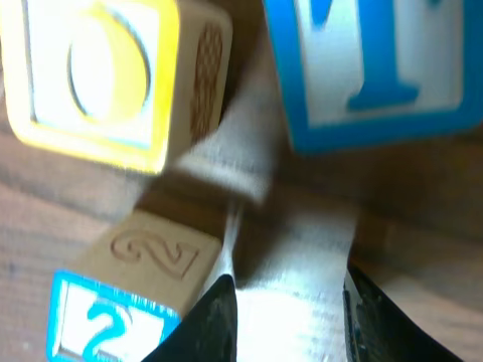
Under 0.03 m from my fingertips to the cube seen at (384, 61)?
=> No.
Which way should the end effector shift to line up with the block seen at (115, 61), left or right? Tell me briefly.
=> The block seen at (115, 61)? left.
